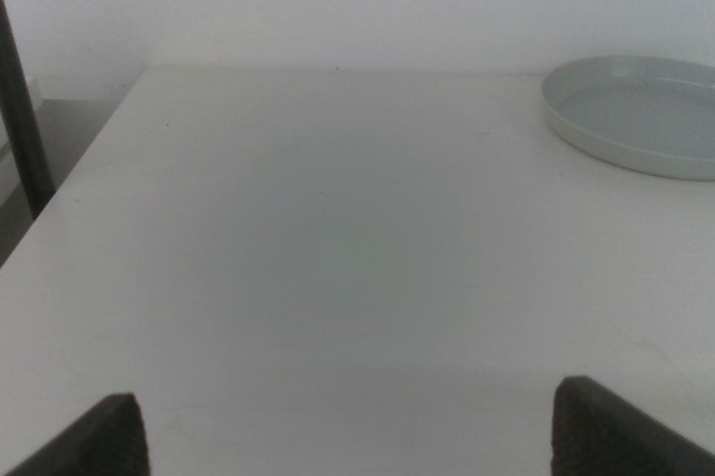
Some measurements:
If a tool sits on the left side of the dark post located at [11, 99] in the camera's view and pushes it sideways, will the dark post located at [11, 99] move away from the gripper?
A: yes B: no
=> B
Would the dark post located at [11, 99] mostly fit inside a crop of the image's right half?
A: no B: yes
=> A
